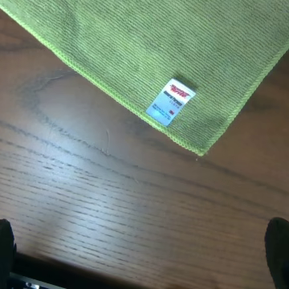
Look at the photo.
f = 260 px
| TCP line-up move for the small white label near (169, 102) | right 2.6 cm, up 1.5 cm |
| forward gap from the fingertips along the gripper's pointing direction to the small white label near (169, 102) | 12.9 cm |
